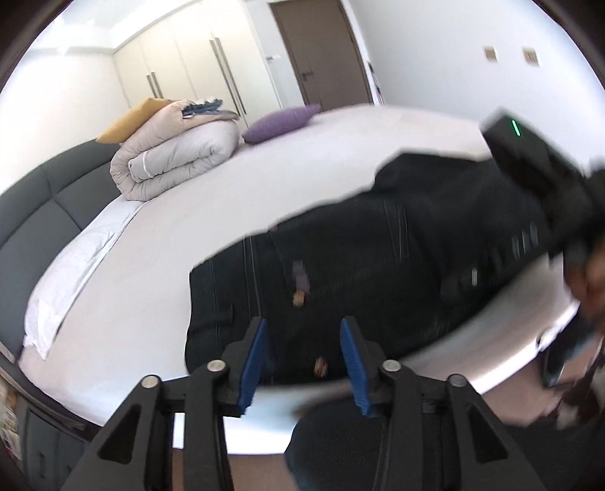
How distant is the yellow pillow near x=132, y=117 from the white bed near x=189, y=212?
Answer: Approximately 70.3 centimeters.
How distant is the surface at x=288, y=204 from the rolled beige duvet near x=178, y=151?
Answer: Approximately 76.0 centimeters.
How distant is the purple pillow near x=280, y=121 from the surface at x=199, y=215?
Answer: Approximately 72.9 centimeters.
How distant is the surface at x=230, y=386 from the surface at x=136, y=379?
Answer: Approximately 23.9 centimeters.
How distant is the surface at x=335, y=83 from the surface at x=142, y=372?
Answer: Approximately 323.9 centimeters.
